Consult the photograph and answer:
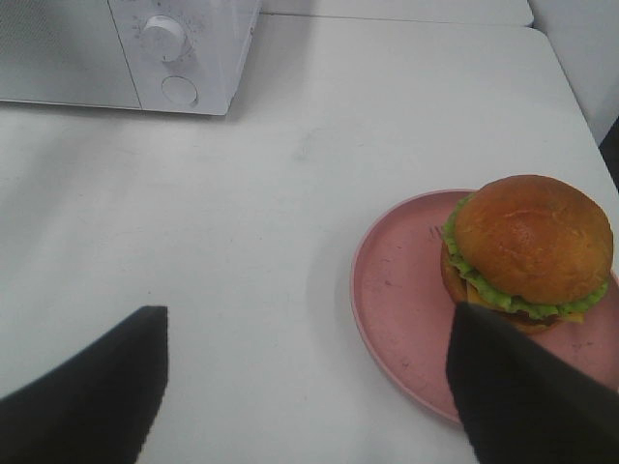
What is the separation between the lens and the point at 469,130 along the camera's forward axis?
0.53m

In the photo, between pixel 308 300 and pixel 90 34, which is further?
pixel 90 34

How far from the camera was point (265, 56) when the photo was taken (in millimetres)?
619

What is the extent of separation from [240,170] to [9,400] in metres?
0.42

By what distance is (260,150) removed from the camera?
508mm

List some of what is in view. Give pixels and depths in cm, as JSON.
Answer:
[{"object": "pink plate", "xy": [397, 290], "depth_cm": 39.0}, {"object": "burger", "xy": [527, 242], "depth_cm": 29.9}]

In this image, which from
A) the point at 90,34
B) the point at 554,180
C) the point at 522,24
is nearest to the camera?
the point at 554,180

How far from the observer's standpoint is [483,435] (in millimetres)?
103

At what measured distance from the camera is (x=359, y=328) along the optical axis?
0.35 meters

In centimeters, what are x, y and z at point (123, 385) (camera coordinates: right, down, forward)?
(-3.5, 3.3, 9.2)

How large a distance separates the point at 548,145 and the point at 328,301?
0.31 metres

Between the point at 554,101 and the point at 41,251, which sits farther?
the point at 554,101

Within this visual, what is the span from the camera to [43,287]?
0.40 metres

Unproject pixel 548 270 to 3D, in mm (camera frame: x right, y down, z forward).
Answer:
(145, 35, 295)

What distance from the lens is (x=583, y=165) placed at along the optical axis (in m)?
0.50

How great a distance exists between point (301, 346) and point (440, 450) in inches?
4.66

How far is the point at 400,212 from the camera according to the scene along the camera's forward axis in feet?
1.38

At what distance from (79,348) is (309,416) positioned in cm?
18.1
